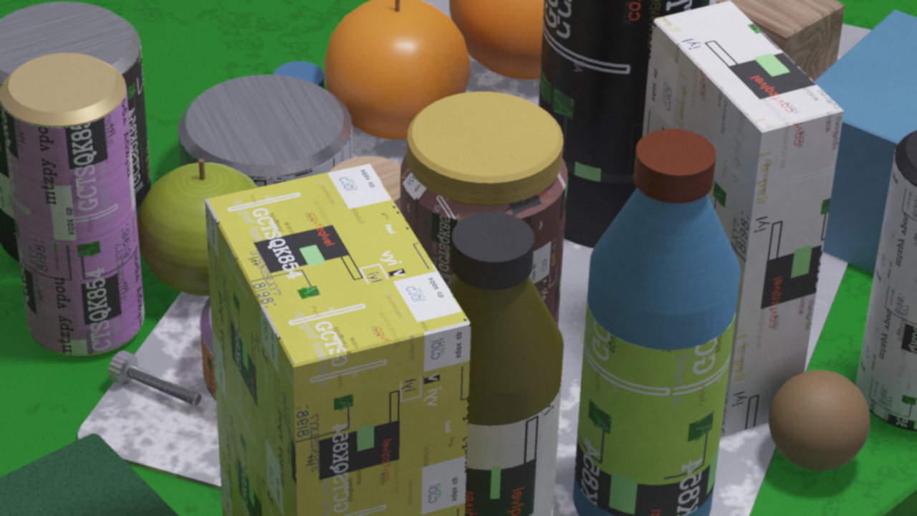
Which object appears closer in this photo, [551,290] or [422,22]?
[551,290]

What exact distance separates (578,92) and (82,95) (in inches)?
9.11

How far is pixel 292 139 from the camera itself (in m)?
1.12

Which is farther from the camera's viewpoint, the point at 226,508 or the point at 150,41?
the point at 150,41

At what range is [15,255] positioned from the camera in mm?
1095

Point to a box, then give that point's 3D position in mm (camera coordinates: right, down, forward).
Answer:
(754, 183), at (118, -30, 930)

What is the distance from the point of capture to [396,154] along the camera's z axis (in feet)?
3.85

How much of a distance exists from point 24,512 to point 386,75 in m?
0.32

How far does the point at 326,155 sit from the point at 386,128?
0.167 ft

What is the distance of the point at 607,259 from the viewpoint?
0.89 metres

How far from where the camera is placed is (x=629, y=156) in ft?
3.55

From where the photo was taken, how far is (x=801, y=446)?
0.97 meters

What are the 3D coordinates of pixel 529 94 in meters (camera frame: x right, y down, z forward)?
(0.037, -0.085, 1.218)

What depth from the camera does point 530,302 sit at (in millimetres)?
859

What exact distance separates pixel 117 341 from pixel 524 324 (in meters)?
0.26

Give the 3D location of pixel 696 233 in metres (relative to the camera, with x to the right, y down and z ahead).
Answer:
(0.090, -0.009, 0.877)

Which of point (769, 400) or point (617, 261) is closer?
point (617, 261)

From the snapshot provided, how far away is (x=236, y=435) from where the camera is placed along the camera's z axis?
35.04 inches

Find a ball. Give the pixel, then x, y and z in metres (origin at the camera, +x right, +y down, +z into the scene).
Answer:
(819, 420), at (0.150, 0.068, 0.970)
